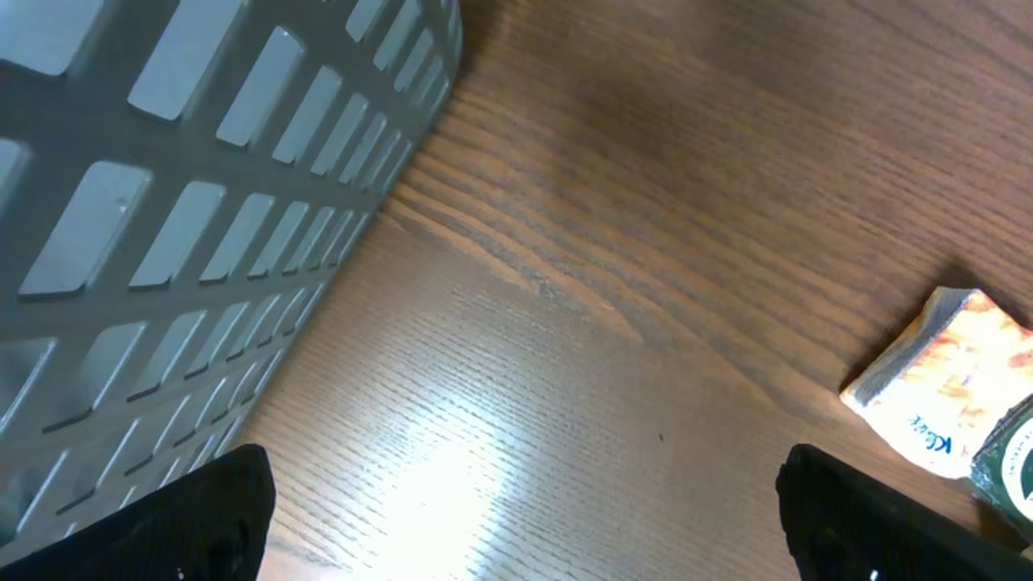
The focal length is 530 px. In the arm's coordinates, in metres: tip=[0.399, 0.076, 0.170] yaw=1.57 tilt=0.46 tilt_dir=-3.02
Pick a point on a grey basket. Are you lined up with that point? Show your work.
Grey basket: at (217, 120)
Spot straight below the gripper: (538, 356)
Gap right in the image ≈ -0.060 m
Gap up in the image ≈ 0.067 m
Image right, in the arm's axes = (cos(yaw), sin(yaw)) = (cos(1.57), sin(1.57)) = (0.001, 1.000)
Image up, in the arm's axes = (-sin(yaw), cos(yaw)) = (-1.000, 0.001)
Move = gap right · image right + gap up · image up = -0.060 · (0.001, 1.000) + 0.067 · (-1.000, 0.001) = (-0.067, -0.060) m
Goal = tip + move = (0.399, 0.076) + (-0.067, -0.060) = (0.332, 0.016) m
Distance to move = √((-0.067)² + (-0.060)²) = 0.090 m
Lined up (within 0.02 m)? 0.090 ≥ 0.02, so no
